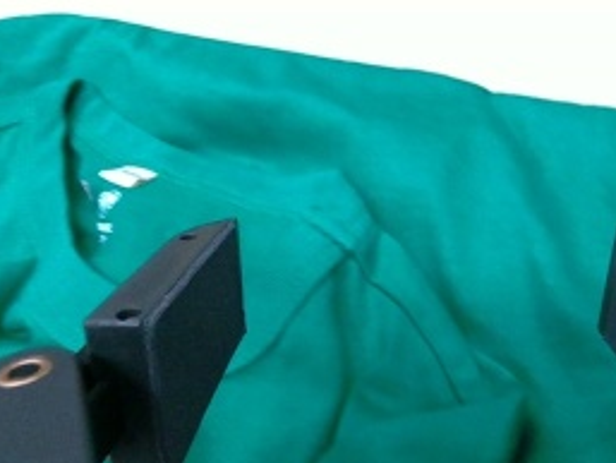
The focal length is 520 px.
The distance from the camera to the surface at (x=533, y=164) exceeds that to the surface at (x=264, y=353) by 1.0 in.
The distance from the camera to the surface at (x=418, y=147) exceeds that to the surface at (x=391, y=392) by 1.0 in.
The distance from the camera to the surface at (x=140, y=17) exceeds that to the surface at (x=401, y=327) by 5.7 in.
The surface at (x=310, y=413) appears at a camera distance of 5.0 in.
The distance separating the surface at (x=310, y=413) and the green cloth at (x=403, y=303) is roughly 1.5 in.
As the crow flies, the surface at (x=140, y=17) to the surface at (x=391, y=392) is 9.4 in.
